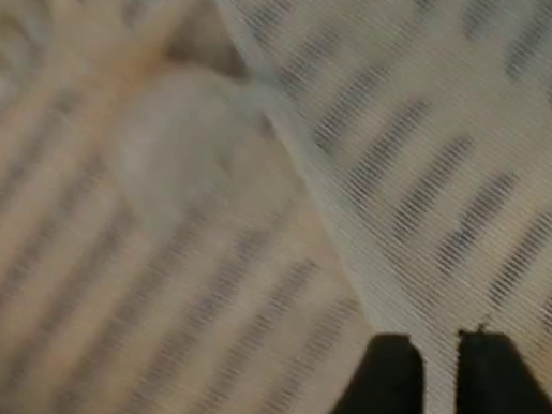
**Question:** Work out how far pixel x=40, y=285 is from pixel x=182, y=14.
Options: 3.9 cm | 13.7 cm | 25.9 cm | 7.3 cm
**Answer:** 7.3 cm

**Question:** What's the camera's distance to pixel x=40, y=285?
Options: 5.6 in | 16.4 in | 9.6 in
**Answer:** 9.6 in

